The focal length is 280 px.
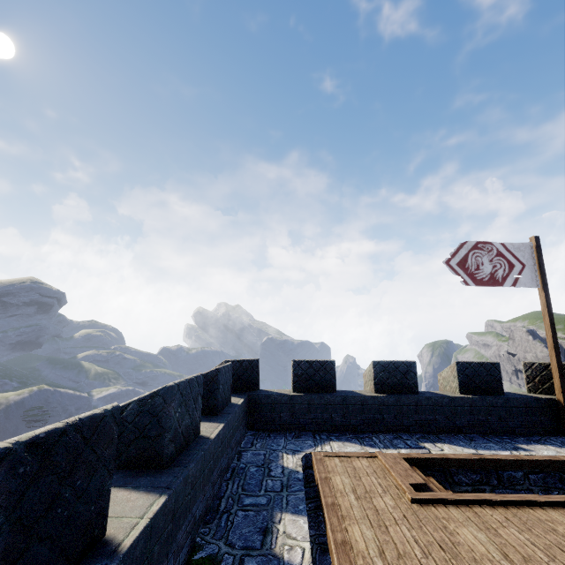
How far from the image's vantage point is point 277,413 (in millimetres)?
8289

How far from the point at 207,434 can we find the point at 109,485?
8.43 ft

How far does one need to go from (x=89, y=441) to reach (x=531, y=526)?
5.81 metres

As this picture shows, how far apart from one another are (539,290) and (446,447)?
5451mm

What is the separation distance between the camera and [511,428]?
8.07 metres

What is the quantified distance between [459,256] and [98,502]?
31.5 feet

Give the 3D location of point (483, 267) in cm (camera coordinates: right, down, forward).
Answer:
(604, -46, 849)

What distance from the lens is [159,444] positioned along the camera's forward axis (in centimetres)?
344

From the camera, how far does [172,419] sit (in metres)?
3.57

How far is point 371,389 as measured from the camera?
888 cm

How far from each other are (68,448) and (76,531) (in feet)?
2.03

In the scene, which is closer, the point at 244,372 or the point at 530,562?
the point at 530,562

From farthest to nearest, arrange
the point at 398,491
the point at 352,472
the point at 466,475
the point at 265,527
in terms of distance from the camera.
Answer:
the point at 466,475, the point at 352,472, the point at 398,491, the point at 265,527

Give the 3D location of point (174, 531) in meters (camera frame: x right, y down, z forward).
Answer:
(-1.13, 2.59, 2.95)

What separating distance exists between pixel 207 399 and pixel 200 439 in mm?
1522

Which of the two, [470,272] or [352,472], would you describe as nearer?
[352,472]

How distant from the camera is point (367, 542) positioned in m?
3.67

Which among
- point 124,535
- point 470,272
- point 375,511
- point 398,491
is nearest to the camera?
point 124,535

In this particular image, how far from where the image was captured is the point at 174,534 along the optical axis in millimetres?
2949

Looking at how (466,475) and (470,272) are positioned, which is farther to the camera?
(470,272)

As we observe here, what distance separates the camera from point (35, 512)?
1616 millimetres

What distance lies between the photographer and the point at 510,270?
27.9 feet

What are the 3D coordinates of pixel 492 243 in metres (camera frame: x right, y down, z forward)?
(6.42, -1.20, 8.66)
